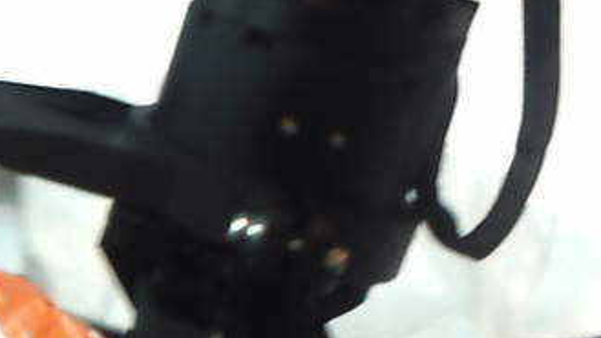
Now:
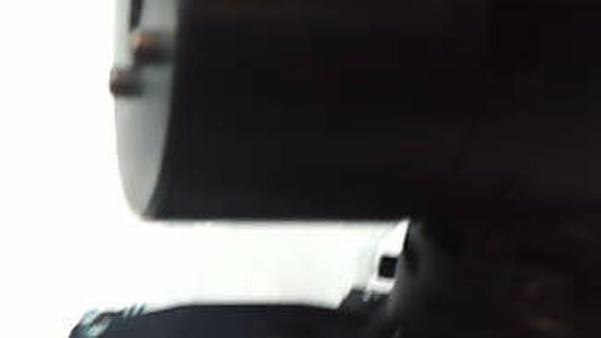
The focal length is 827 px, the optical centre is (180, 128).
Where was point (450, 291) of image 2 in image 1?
moved
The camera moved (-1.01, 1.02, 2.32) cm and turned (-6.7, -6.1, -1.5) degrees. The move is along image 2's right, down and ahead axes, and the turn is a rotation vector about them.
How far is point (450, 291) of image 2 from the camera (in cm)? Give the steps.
Match in image 1: it moved, so can't triangulate
Depth ≈ 14.4 cm
